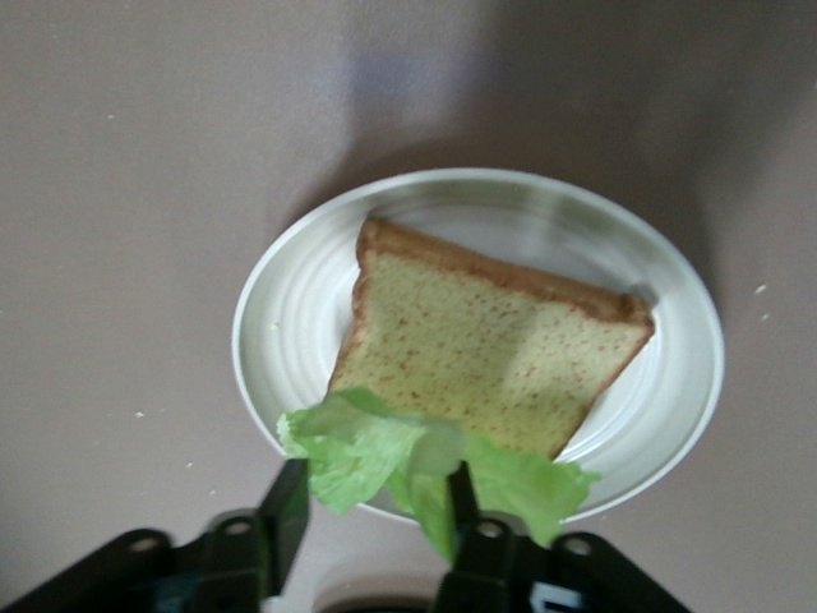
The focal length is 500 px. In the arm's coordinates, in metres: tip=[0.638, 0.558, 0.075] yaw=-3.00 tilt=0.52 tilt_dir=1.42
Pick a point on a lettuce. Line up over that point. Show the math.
Lettuce: pixel (364, 447)
Spot straight below the gripper: (404, 380)
Gap right in the picture ≈ -0.003 m
Gap up in the picture ≈ 0.025 m (as if seen from straight overhead; perspective puts the point's pixel below the landing spot)
Picture right, in the arm's axes = (cos(yaw), sin(yaw)) = (cos(-3.00), sin(-3.00)) = (-0.990, -0.141)
Picture up, in the arm's axes = (-sin(yaw), cos(yaw)) = (0.141, -0.990)
Move = gap right × picture right + gap up × picture up = -0.003 × (-0.990, -0.141) + 0.025 × (0.141, -0.990) = (0.006, -0.024) m
New position = tip + move = (0.638, 0.558) + (0.006, -0.024) = (0.644, 0.534) m
Distance to move = √(0.006² + (-0.024)²) = 0.025 m
Lined up before the move (within 0.02 m)? 0.025 ≥ 0.02, so no
